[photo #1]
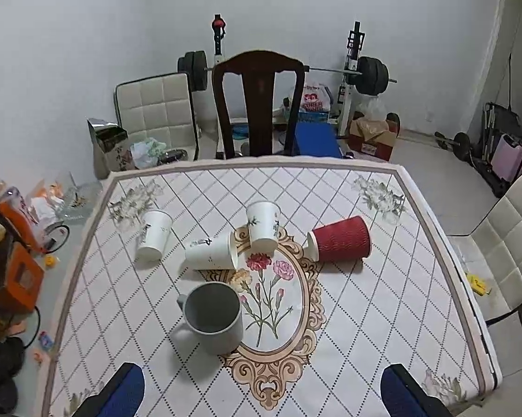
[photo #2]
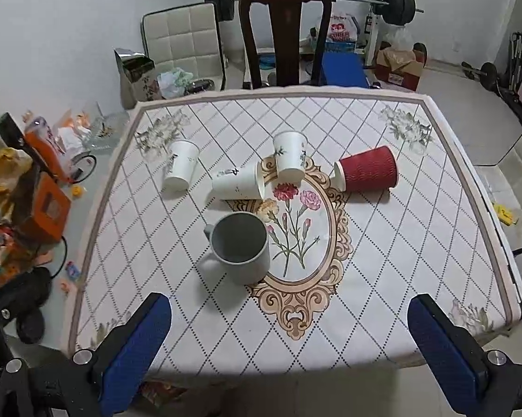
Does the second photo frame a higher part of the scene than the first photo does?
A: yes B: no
B: no

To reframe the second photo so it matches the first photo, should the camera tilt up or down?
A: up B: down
A: up

